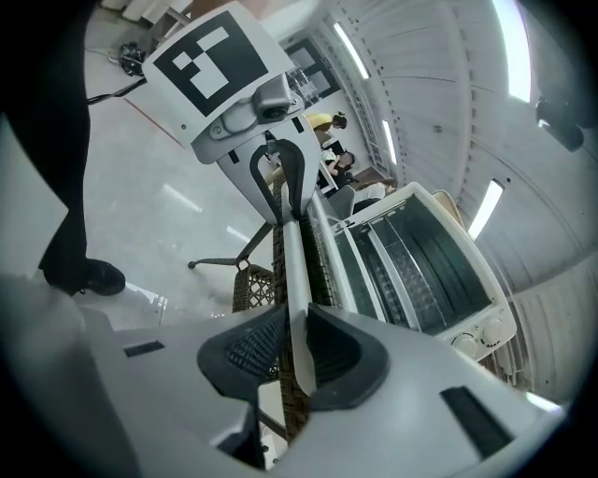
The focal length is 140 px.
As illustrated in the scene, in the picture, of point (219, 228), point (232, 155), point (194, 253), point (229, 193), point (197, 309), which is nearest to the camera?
point (232, 155)

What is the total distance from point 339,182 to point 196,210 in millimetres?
2141

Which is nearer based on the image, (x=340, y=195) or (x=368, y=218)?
(x=368, y=218)

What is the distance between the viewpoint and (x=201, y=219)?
0.819 m

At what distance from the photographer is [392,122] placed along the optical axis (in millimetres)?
2558

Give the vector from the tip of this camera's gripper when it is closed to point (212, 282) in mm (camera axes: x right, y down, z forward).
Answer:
(-487, 203, 596)

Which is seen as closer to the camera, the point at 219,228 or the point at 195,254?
the point at 195,254

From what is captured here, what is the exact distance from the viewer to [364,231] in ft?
1.368

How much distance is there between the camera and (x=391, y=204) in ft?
1.180

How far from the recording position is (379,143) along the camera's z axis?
360.7 centimetres

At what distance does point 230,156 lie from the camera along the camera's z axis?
123 millimetres

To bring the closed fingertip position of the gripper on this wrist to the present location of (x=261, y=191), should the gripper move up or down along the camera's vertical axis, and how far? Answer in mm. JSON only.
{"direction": "up", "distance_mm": 103}

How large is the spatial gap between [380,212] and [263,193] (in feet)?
1.176

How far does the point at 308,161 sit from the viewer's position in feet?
0.476

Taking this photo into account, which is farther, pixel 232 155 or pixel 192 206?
pixel 192 206

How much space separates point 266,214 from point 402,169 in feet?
16.889

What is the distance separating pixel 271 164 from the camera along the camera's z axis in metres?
2.437

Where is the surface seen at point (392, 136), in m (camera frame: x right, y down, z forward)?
(2.460, -2.661, 2.843)

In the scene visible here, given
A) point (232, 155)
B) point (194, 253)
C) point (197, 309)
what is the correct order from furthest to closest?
point (194, 253), point (197, 309), point (232, 155)

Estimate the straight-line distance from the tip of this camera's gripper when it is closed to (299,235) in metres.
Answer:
0.082

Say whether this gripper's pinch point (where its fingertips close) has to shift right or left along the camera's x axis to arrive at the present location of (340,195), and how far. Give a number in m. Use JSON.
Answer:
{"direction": "right", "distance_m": 0.316}

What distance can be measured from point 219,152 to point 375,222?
41.9 centimetres

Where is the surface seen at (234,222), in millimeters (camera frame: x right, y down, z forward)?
(-521, -117, 1068)

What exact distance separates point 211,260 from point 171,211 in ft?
1.478

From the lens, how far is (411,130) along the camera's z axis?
2156mm

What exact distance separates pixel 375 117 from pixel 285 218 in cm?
494.9

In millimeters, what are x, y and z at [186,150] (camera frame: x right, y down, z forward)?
(-947, -724, 873)
